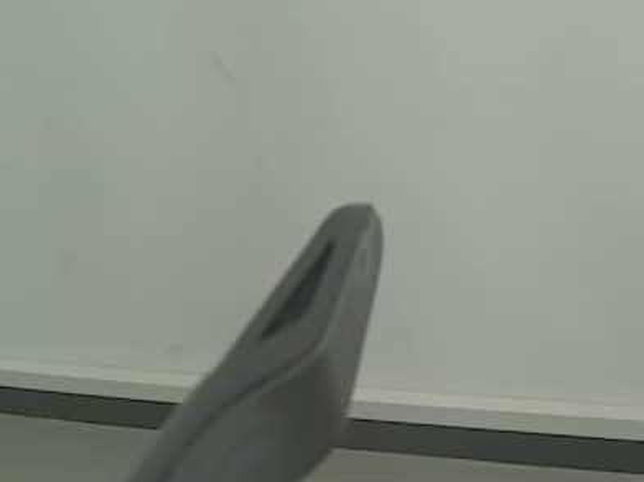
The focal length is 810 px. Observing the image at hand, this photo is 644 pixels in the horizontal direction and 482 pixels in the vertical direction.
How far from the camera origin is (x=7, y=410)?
3.076 ft

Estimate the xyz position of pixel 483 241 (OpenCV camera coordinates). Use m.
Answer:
(0.119, 0.000, 0.603)

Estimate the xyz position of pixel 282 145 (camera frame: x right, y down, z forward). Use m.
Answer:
(-0.030, -0.073, 0.632)

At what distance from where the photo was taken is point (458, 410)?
69.6 cm

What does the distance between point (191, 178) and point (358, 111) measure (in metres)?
0.16

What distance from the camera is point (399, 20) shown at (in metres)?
0.54

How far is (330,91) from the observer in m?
0.59

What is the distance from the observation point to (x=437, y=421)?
0.71 m

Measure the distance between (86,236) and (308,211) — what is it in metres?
0.21

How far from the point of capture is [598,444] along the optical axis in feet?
2.17

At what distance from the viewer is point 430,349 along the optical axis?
2.244ft

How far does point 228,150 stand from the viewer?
65.6 centimetres

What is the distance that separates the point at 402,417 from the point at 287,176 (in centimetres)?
24.0

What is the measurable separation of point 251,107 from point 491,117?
0.18 metres

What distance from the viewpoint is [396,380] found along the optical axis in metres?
0.72

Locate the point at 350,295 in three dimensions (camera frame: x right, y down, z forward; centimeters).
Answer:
(0.3, 0.6, 9.8)

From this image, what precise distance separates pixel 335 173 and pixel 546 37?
20.1 cm

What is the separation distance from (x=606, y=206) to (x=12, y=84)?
1.560 feet

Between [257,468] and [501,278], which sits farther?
[501,278]
